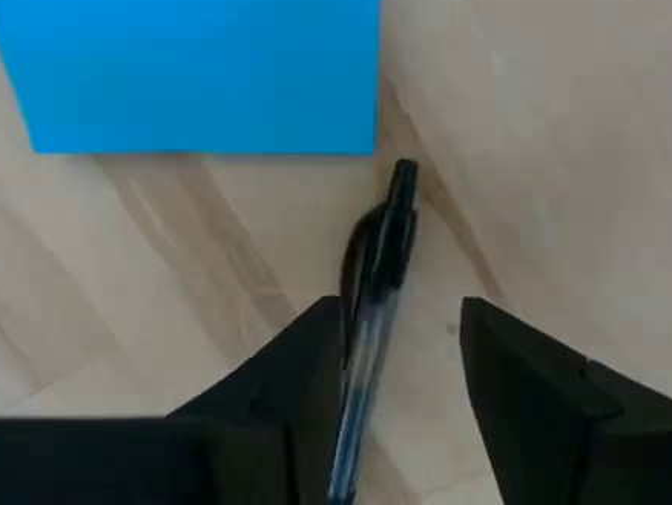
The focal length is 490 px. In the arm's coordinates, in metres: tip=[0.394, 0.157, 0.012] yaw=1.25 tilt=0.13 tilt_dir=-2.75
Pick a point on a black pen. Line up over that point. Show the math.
Black pen: at (381, 243)
Going straight down, the gripper lands at: (398, 294)
Offset right in the image ≈ -0.004 m
Offset up in the image ≈ 0.013 m
Image right, in the arm's axes = (cos(yaw), sin(yaw)) = (cos(1.25), sin(1.25)) = (0.315, 0.949)
Image up, in the arm's axes = (-sin(yaw), cos(yaw)) = (-0.949, 0.315)
Move = offset right × image right + offset up × image up = -0.004 × (0.315, 0.949) + 0.013 × (-0.949, 0.315) = (-0.014, 0.000) m
New position = tip + move = (0.394, 0.157) + (-0.014, 0.000) = (0.380, 0.157) m
Distance to move = √((-0.014)² + 0.000²) = 0.014 m
Lined up to begin with (within 0.02 m)? 0.014 < 0.02, so yes
